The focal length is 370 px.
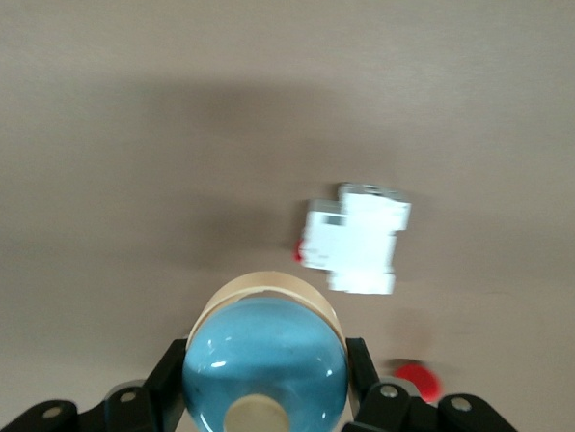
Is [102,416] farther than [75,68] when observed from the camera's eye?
No

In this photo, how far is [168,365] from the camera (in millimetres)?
131

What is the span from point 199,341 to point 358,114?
8.14 inches

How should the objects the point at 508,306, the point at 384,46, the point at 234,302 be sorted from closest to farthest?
the point at 234,302
the point at 384,46
the point at 508,306

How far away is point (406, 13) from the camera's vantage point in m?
0.25

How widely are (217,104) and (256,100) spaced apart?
2.9 cm

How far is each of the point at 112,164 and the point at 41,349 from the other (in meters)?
0.21

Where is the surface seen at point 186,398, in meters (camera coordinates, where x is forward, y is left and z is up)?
(0.127, 0.034, -0.062)

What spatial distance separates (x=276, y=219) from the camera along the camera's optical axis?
0.30m

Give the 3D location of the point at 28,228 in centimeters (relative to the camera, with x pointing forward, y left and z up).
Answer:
(32.8, 22.7, -1.1)

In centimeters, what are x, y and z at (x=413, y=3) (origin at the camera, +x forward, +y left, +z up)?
(24.8, -8.5, 14.3)

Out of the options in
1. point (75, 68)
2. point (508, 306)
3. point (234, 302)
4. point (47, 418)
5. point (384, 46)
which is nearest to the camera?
point (47, 418)

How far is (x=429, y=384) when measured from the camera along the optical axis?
1.019 feet

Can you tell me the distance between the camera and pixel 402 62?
26.0 cm

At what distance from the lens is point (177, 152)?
29.4 centimetres

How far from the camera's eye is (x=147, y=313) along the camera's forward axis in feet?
1.13

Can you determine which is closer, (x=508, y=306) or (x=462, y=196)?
(x=462, y=196)

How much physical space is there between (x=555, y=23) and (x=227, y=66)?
224mm

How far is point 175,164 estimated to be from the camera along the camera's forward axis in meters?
0.30

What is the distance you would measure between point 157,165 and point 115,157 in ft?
0.12

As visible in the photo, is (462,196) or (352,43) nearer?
(352,43)

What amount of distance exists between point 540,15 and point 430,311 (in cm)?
23.2

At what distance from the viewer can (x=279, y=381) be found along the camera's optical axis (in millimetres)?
112
